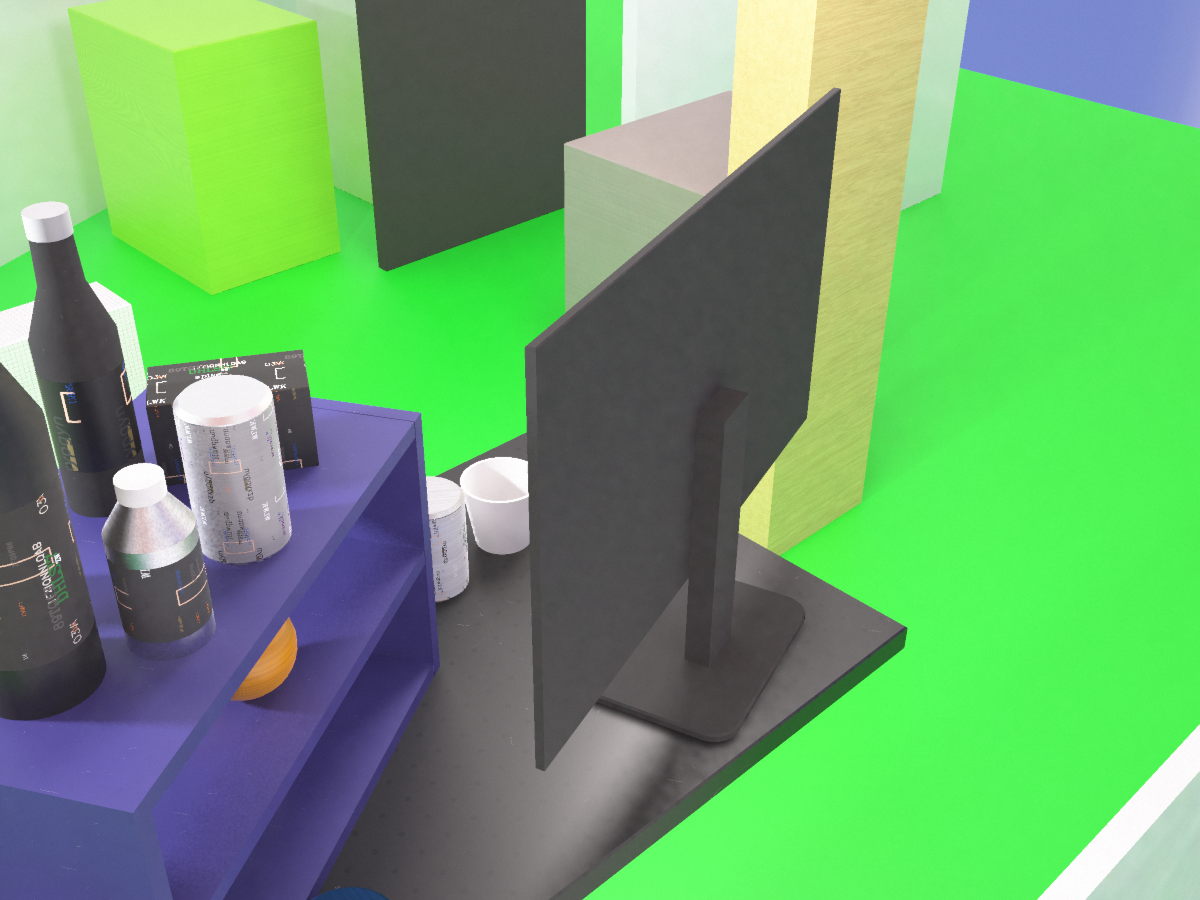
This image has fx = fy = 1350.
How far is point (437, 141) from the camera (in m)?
3.836
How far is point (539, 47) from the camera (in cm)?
396.7
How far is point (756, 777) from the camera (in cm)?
224.0
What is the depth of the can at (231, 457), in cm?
93.8
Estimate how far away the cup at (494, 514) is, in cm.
147.8
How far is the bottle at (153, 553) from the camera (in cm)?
89.3
